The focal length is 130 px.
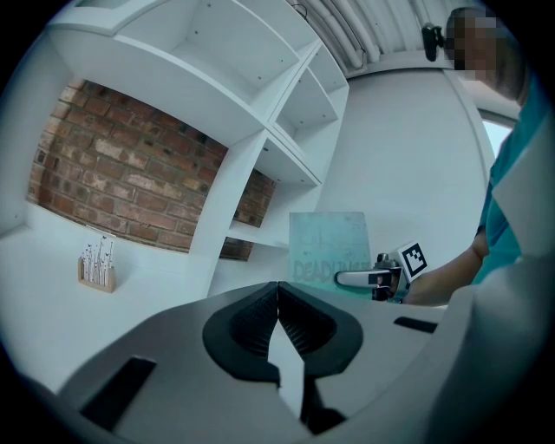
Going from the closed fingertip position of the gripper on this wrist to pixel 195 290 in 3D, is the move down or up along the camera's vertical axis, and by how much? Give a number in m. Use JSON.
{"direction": "down", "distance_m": 0.132}

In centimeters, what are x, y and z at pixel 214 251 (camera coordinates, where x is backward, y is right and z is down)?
(-26.5, -13.3, 6.7)

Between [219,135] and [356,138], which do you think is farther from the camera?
[356,138]

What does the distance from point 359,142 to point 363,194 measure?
1.282 ft

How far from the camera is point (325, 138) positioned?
0.48 m

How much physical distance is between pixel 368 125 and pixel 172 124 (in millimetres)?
1119

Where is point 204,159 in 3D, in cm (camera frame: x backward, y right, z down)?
(-44.4, -27.8, -24.1)

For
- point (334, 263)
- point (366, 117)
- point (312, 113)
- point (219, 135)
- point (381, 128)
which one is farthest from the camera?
point (366, 117)

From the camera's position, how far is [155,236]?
1.284 ft

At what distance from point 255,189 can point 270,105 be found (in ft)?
1.31

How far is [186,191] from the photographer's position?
436 millimetres

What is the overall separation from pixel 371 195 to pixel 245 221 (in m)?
0.68

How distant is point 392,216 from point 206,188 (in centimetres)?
84.5

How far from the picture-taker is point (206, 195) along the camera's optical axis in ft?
1.60

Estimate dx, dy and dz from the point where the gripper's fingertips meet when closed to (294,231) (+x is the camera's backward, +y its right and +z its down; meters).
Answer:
(-0.165, 0.031, -0.030)

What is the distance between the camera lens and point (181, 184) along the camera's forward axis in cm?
41.7

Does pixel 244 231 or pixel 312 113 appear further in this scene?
pixel 312 113

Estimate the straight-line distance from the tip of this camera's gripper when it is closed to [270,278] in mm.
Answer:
426

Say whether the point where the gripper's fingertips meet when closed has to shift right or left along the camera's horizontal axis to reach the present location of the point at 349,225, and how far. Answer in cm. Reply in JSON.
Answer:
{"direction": "right", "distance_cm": 15.0}

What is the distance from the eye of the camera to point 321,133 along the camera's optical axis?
19.83 inches

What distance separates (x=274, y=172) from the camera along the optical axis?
473 mm

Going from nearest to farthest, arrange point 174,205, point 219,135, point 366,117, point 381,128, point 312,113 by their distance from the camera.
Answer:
point 219,135
point 174,205
point 312,113
point 381,128
point 366,117

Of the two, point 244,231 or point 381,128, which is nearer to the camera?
point 244,231

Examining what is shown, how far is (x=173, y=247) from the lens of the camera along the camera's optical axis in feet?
1.46

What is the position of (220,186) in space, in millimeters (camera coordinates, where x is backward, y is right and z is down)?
(-345, -155, -98)

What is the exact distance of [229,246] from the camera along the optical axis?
59.6cm

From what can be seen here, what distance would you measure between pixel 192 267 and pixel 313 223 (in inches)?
14.63
